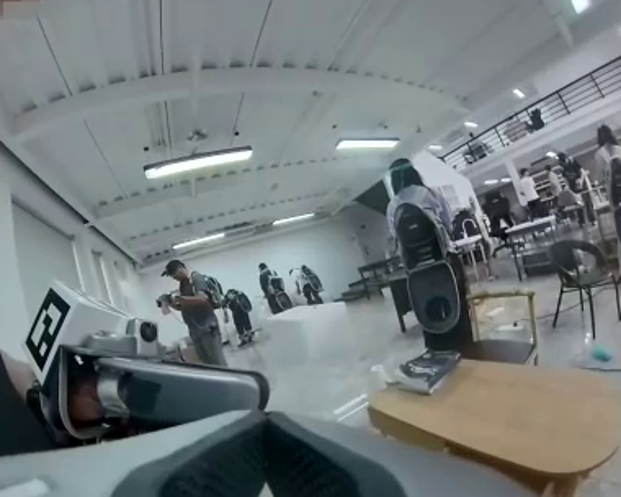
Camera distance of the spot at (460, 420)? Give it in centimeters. ~65.6 cm
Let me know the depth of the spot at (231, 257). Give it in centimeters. ~491.9 cm
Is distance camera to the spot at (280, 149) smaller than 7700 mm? yes
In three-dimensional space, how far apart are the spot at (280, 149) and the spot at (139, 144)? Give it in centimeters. ~194.0 cm
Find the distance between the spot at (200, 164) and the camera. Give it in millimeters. ~2495 mm
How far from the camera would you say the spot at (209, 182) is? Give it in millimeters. ~3550 mm
